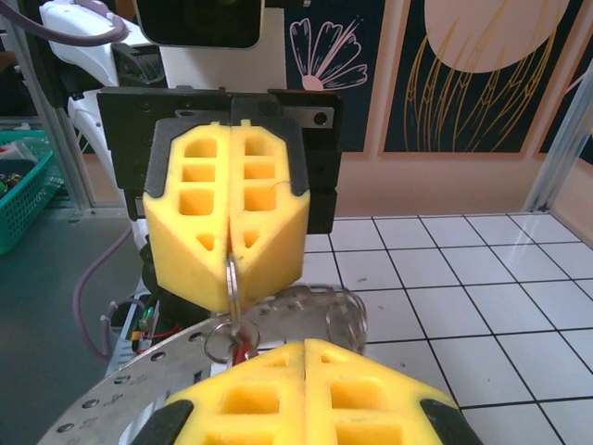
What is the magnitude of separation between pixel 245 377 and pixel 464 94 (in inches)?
30.51

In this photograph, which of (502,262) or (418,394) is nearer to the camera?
(418,394)

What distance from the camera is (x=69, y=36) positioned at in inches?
12.92

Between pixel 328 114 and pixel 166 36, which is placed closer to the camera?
pixel 166 36

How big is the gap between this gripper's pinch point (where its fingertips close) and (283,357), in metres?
0.014

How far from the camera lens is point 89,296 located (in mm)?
558

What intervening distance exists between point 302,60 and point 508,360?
56.9cm

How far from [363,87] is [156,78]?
50.7 cm

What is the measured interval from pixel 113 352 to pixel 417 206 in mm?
664

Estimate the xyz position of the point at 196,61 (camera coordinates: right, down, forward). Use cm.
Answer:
(-4.2, -6.9, 15.2)

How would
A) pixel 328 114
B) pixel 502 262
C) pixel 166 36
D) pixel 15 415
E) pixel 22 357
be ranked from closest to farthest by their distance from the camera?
1. pixel 166 36
2. pixel 328 114
3. pixel 15 415
4. pixel 22 357
5. pixel 502 262

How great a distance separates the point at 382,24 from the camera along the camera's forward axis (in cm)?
62.4

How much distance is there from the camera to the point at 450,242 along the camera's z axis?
0.698 m

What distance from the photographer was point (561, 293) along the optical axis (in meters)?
0.596

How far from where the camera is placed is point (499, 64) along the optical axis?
68.1cm

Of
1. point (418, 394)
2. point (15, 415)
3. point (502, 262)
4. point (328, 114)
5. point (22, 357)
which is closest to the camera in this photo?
point (418, 394)

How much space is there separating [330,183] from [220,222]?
83 mm

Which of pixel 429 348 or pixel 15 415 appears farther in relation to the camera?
pixel 429 348

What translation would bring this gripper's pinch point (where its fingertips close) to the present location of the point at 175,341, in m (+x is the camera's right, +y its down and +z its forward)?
(-0.040, 0.001, 0.020)

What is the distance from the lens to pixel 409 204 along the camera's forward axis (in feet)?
2.727

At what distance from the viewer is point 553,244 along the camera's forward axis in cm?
70.6

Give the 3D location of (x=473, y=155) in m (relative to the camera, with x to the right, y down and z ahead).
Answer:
(0.383, -0.153, 0.784)

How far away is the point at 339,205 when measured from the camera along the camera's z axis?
2.698 ft

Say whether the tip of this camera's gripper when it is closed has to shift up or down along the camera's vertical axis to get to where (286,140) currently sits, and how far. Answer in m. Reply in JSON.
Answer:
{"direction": "up", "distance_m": 0.065}

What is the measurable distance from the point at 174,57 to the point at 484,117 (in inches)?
29.32

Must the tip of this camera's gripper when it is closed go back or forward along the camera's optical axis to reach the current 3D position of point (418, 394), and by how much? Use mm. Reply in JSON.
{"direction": "back", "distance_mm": 29}

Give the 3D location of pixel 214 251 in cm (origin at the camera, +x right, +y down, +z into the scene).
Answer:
(-2.2, 0.7, 10.0)
